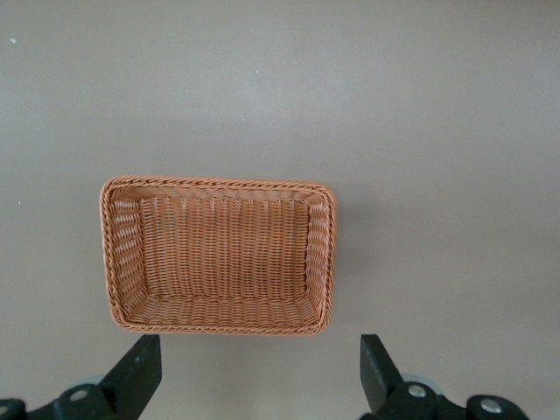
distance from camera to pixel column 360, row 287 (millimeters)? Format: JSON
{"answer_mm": 582}
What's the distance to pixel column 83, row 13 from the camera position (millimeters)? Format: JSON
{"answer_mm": 490}
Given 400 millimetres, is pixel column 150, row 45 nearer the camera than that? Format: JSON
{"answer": false}
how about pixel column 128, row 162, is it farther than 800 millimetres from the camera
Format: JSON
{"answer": false}
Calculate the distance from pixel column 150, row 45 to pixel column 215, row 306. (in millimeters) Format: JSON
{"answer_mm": 417}
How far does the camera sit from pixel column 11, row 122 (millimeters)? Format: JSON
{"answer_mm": 518}
